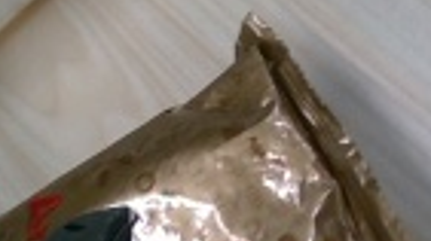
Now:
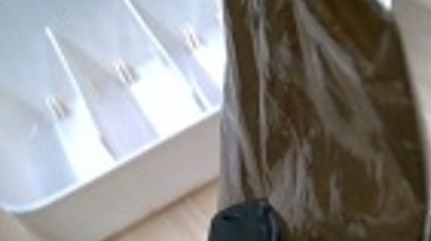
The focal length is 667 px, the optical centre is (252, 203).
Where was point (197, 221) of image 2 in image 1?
out of view
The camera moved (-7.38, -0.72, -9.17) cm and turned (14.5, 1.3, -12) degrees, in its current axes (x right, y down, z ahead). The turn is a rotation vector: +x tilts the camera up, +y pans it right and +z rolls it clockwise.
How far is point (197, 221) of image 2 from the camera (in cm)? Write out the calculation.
Match in image 1: out of view, so can't triangulate
Depth ≈ 35.1 cm
